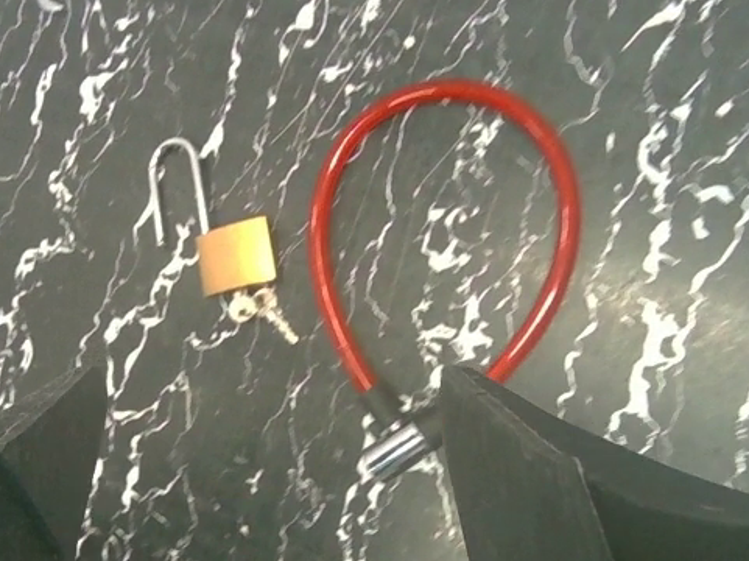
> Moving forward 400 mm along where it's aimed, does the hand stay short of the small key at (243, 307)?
No
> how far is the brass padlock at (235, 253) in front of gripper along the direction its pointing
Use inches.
Approx. 9.4 in
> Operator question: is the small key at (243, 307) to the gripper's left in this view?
Yes
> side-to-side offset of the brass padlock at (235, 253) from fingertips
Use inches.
Left 0.8 in
